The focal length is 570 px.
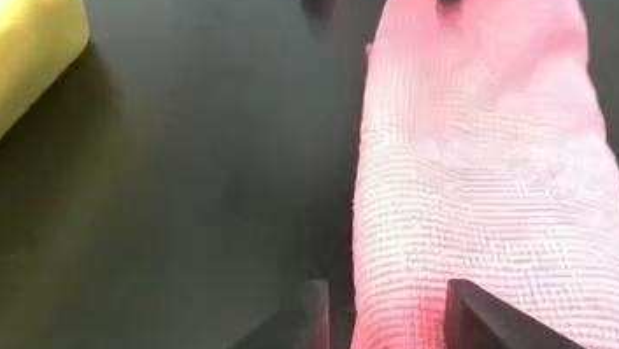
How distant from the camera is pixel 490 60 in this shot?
156mm

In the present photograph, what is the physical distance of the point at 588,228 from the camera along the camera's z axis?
0.407 feet

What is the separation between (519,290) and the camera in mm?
115

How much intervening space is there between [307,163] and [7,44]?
0.11 metres

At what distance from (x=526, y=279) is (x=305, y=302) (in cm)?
5.1

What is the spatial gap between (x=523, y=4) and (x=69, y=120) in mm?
169

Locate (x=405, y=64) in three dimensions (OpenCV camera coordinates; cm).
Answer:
(2.5, -2.9, 14.9)

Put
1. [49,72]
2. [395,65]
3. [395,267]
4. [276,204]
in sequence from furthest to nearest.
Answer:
[49,72], [276,204], [395,65], [395,267]

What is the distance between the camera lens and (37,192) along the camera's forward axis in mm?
200

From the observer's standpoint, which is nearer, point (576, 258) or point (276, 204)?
point (576, 258)

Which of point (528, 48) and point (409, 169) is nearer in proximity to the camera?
point (409, 169)

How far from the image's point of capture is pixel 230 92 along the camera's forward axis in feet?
0.76

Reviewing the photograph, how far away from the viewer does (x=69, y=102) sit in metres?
0.23

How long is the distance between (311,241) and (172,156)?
64mm

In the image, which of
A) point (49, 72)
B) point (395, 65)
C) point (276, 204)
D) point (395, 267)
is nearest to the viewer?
point (395, 267)

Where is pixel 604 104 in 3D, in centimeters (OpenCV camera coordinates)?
(11.2, -2.7, 21.2)

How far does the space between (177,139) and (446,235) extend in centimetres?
12.4

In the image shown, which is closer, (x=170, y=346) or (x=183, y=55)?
(x=170, y=346)

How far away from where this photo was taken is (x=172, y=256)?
17.7cm

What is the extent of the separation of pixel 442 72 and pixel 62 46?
6.18 inches

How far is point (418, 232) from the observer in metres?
0.12

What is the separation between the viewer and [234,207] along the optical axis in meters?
0.19

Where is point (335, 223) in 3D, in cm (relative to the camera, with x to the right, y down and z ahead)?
(0.9, 1.6, 18.1)
